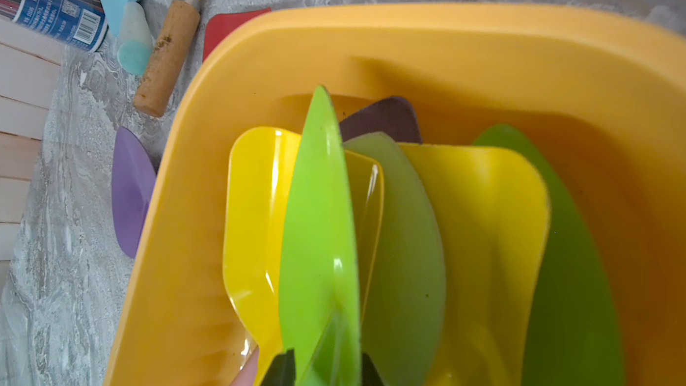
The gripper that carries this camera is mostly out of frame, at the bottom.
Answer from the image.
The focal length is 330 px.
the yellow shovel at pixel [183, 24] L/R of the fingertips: Left
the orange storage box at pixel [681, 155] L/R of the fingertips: Right
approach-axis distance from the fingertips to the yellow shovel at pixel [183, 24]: 20.0 centimeters
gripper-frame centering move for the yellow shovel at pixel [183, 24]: Left 10.4 centimeters, up 7.7 centimeters
